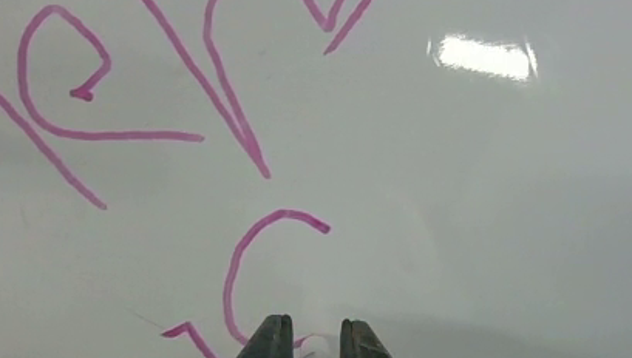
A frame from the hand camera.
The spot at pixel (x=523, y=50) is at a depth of 17.5 centimeters.
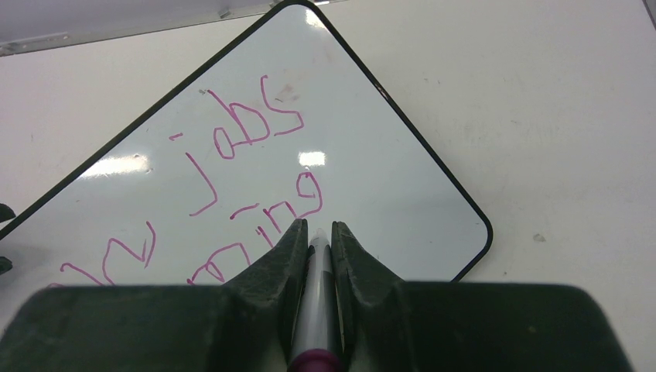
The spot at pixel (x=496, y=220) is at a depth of 36.1 centimeters.
